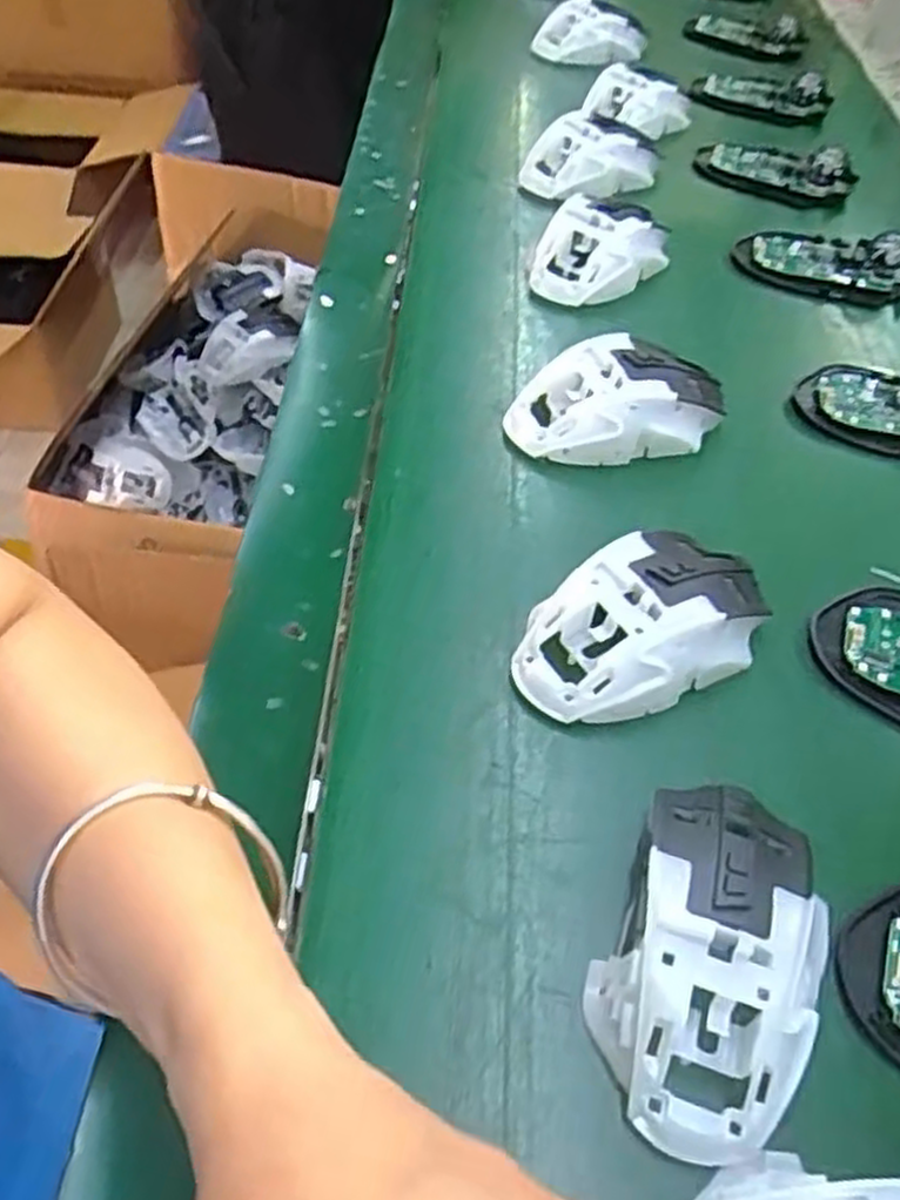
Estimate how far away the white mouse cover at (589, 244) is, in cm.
57.5
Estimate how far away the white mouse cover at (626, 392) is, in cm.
47.4
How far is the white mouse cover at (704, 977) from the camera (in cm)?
28.8
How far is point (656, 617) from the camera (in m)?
0.352
